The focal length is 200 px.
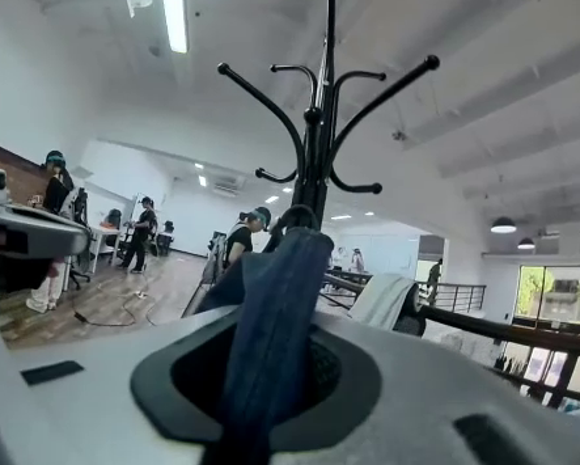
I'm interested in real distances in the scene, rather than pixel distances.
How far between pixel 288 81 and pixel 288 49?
0.552 metres

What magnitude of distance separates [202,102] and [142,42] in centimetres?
123.4

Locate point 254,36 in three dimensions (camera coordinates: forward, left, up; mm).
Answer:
(1602, 323, 2238)

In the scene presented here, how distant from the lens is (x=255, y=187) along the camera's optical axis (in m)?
5.492

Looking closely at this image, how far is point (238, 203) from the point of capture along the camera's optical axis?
5419 millimetres

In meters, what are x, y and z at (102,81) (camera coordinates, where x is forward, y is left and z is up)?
(1.582, 2.661, 2.151)

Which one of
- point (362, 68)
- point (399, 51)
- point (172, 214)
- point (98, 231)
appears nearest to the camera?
point (399, 51)

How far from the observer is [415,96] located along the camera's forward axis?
7.284 feet

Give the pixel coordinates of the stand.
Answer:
[320, 127]

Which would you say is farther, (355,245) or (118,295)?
(355,245)

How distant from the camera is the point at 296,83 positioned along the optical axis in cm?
236.1

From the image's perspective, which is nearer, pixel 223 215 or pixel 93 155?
pixel 93 155

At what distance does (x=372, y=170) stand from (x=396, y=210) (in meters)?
0.913

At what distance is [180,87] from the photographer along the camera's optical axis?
7.492ft

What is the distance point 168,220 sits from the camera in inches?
185.55

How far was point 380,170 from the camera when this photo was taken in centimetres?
353.5

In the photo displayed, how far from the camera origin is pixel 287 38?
64.55 inches

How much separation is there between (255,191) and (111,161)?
3.702 meters
